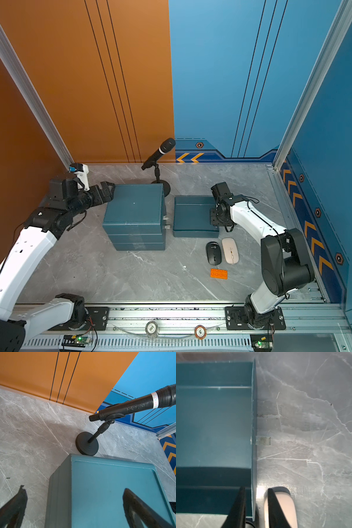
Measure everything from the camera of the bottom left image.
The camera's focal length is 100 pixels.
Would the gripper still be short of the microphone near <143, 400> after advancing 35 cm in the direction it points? No.
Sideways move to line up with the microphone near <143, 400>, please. 0.17 m right.
